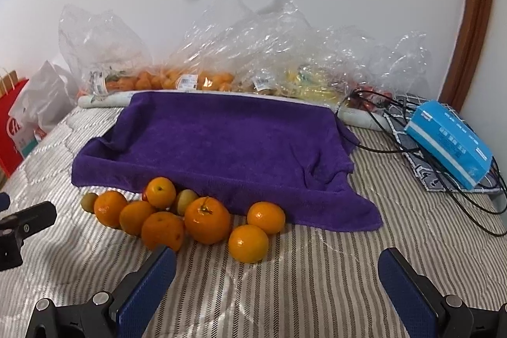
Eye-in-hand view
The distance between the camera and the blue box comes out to 12 in.
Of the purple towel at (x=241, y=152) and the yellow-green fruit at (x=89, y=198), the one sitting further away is the purple towel.
